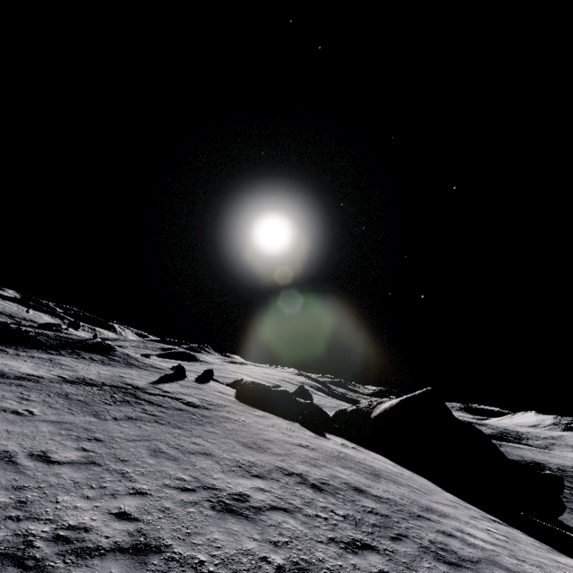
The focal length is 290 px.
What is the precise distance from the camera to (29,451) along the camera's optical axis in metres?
8.20

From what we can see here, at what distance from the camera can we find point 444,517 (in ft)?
35.0

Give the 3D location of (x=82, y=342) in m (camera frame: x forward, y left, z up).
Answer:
(35.31, 25.10, -6.90)

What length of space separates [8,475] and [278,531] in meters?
6.55

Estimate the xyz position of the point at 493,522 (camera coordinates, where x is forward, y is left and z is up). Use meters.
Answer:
(12.09, -8.74, -9.95)

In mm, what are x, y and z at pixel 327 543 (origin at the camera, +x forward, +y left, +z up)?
(6867, -976, -6148)

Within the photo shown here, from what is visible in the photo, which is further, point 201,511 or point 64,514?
point 201,511

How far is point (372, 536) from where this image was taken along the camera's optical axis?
7.66 m

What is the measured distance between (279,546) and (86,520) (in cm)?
406

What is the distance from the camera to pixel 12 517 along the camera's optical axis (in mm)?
5441

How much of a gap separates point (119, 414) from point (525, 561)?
16.0 m

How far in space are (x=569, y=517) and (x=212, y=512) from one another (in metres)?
47.3

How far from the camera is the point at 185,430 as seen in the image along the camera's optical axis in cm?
1341

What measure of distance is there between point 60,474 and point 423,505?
12586 mm

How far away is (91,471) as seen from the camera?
7.83 meters

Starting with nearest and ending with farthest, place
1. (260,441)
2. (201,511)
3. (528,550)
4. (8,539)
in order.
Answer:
(8,539), (201,511), (528,550), (260,441)

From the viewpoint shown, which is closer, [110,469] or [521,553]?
[110,469]

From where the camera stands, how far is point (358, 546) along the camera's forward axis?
277 inches

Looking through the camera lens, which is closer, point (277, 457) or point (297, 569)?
point (297, 569)

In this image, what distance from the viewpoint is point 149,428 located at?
12539 millimetres

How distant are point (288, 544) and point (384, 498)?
598 centimetres

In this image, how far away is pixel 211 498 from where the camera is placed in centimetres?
775

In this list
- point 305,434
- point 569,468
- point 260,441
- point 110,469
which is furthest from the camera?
point 569,468
